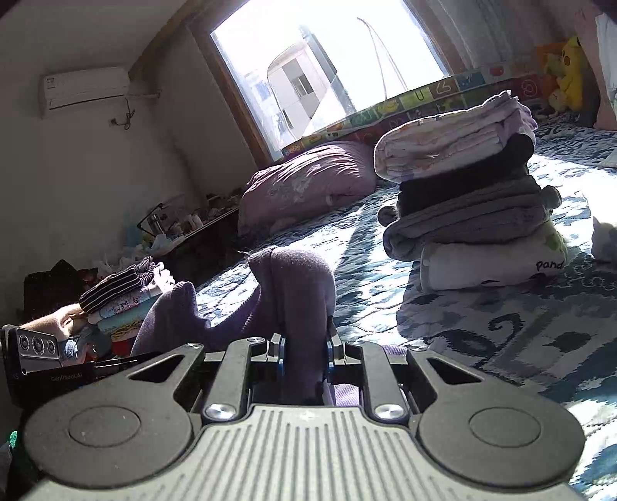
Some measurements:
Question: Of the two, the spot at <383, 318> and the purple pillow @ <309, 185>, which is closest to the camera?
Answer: the spot at <383, 318>

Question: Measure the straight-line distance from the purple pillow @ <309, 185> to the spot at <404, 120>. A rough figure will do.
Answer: approx. 0.7m

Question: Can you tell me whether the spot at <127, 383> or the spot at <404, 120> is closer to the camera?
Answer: the spot at <127, 383>

